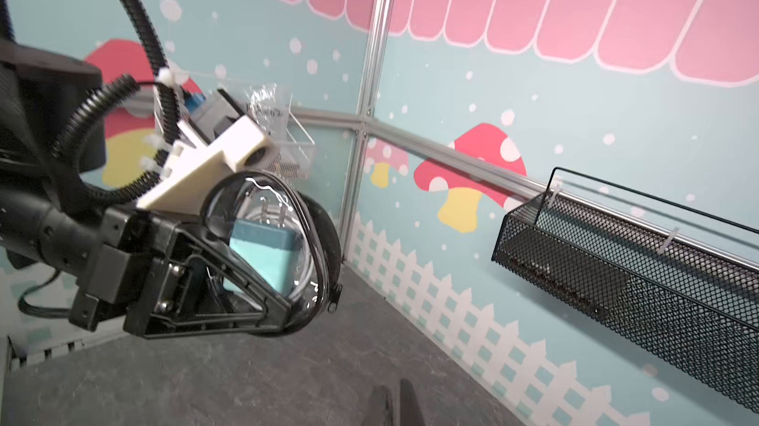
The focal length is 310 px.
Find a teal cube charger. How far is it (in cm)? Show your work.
Position in the image: (262, 243)
Edges: (237, 253), (295, 261)
Size in pixels = √((295 − 237)² + (261 − 253)²) = 59 px
True size ≈ 3.7 cm
Depth = focal length × true size / size in pixels = 310 × 3.7 / 59 = 19.4 cm
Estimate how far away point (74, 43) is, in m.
0.46
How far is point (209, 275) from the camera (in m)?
0.20
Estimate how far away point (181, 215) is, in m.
0.19
